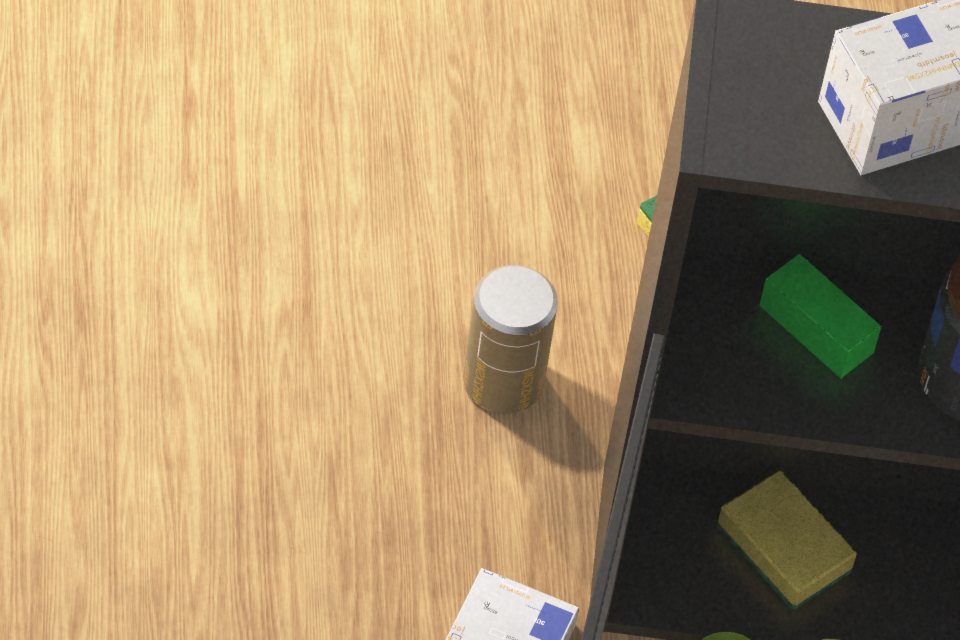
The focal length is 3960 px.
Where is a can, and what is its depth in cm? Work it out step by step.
Position in the image: (510, 338)
Edge pixels: (469, 333), (550, 345)
Size in the image = √((550 - 469)² + (345 - 333)²) = 82 px
Real size ≈ 6.5 cm
Depth = focal length × real size / size in the image = 3960 × 6.5 / 82 = 313.9 cm
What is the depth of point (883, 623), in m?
3.081
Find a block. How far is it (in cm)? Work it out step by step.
Position in the image: (820, 315)
Edge pixels: (773, 273), (867, 357)
Size in the image = √((867 - 773)² + (357 - 273)²) = 126 px
Real size ≈ 9.1 cm
Depth = focal length × real size / size in the image = 3960 × 9.1 / 126 = 286.0 cm
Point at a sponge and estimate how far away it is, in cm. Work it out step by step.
Position in the image: (786, 539)
Edge pixels: (744, 492), (829, 586)
Size in the image = √((829 - 744)² + (586 - 492)²) = 127 px
Real size ≈ 10.0 cm
Depth = focal length × real size / size in the image = 3960 × 10.0 / 127 = 311.8 cm
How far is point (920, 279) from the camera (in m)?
2.907
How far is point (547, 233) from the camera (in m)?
3.283
